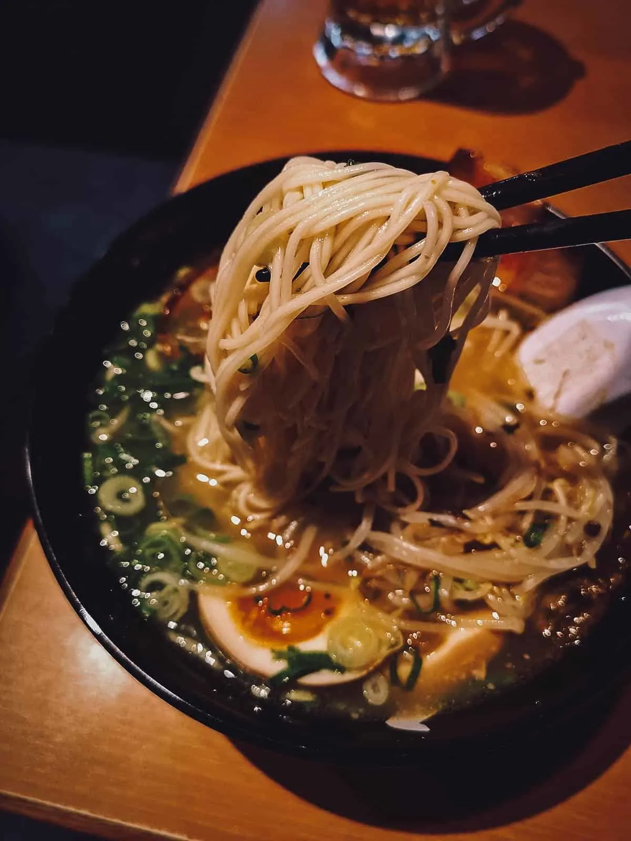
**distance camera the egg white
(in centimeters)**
about 27.0 cm

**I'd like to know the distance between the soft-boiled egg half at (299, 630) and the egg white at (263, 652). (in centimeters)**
about 1.2 cm

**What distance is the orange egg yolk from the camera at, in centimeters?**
about 27.9 cm

